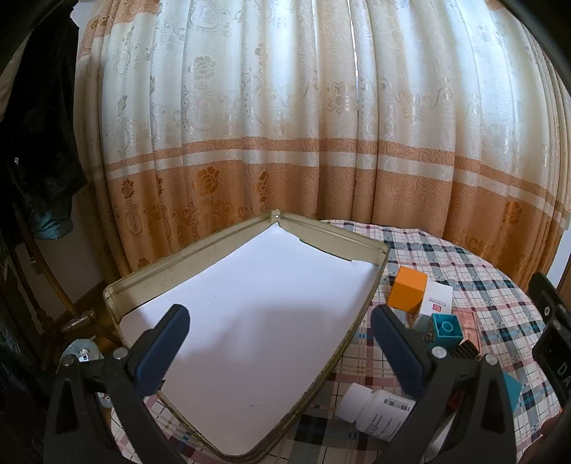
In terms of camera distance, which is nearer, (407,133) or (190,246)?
(190,246)

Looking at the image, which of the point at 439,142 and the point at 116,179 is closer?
the point at 439,142

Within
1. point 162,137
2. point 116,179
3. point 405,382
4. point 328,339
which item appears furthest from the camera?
point 116,179

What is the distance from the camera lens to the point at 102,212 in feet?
2.46

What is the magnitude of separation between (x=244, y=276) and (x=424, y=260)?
0.30 meters

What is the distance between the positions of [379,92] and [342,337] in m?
0.46

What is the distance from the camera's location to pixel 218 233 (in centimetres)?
27.6

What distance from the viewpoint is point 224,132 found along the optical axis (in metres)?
0.56

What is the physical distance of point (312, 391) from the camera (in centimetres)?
10.5

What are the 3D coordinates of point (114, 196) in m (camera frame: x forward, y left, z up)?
(0.688, 0.670, 0.196)

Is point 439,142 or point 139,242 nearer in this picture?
point 439,142

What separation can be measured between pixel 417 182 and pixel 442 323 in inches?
14.24

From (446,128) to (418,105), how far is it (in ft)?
0.27

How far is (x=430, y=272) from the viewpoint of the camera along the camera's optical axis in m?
0.28

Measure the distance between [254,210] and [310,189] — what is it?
146mm

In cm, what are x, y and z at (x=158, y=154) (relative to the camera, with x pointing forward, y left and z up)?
(56.6, 37.8, 28.3)

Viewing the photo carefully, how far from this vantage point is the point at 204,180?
0.58 m

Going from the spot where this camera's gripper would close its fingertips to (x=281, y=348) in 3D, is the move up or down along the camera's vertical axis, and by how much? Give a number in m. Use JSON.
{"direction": "down", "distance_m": 0.059}

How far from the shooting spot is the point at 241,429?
0.11 metres

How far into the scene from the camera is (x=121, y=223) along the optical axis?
2.426 ft

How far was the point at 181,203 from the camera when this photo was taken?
66.7 centimetres

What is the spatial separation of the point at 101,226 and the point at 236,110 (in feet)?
2.92

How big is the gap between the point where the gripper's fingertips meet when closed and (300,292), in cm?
12.4

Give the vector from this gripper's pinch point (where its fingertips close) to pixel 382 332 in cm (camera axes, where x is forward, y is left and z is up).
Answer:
(-4.3, -4.8, -0.6)

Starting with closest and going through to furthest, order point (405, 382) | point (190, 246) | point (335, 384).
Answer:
point (405, 382)
point (335, 384)
point (190, 246)

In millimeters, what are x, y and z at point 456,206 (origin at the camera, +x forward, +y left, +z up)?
(400, -436, 94)

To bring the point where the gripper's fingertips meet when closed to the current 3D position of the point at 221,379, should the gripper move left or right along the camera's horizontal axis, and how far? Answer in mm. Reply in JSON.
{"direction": "left", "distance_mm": 46}
